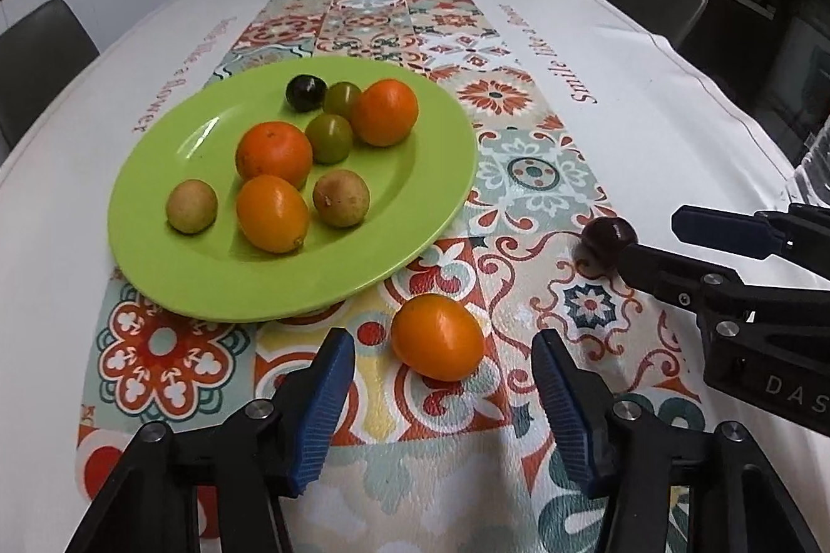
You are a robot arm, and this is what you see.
the orange at (438,339) breadth = 3.4 cm
sensor-to-green plate at (212,277) distance = 14.5 cm
the orange at (438,339) range from camera = 12.8 cm
